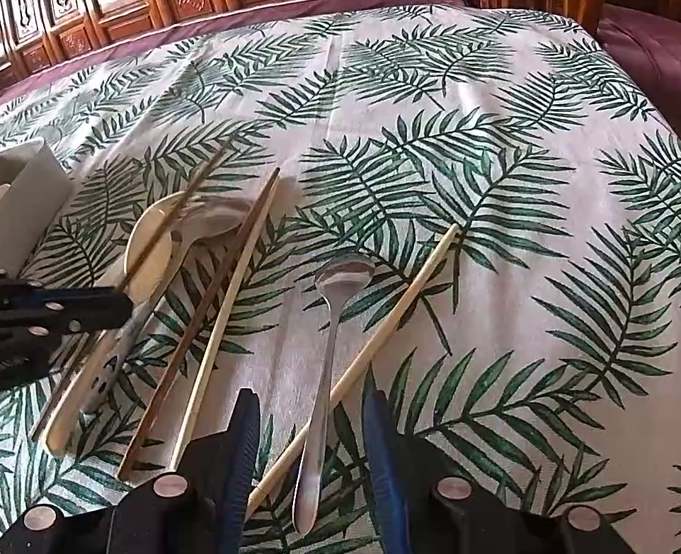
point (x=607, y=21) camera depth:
0.647 m.
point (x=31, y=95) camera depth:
0.610 m.
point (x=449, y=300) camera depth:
0.207 m.
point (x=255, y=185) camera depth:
0.287 m.
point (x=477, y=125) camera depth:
0.296 m.
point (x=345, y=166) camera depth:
0.282 m.
